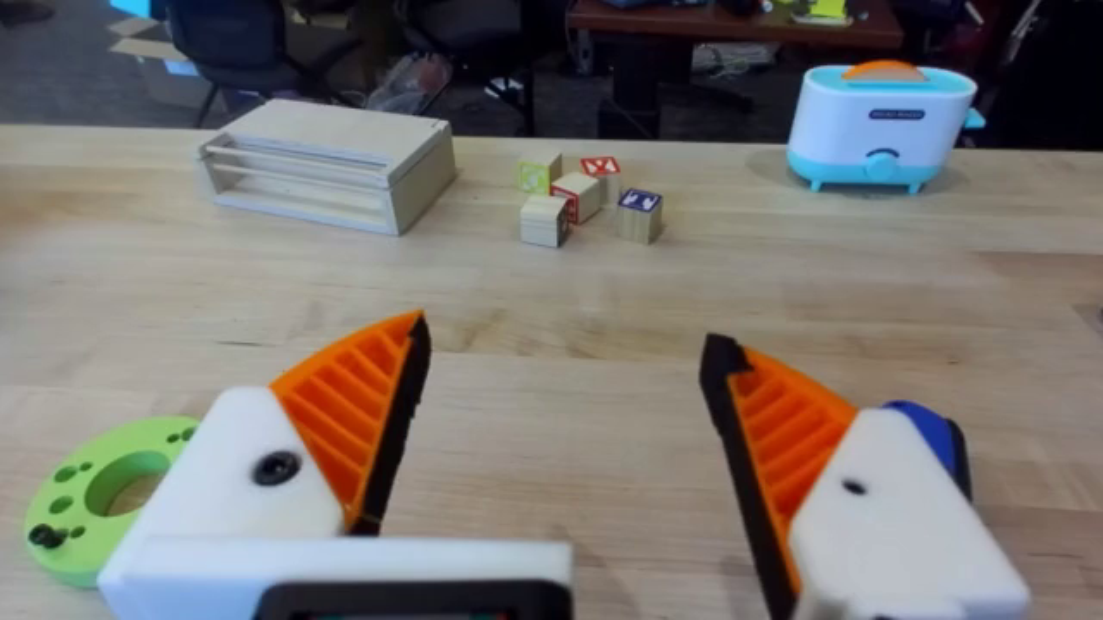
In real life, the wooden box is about 20.7cm long.
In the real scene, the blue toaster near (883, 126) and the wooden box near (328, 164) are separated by 45.6cm, point to point.
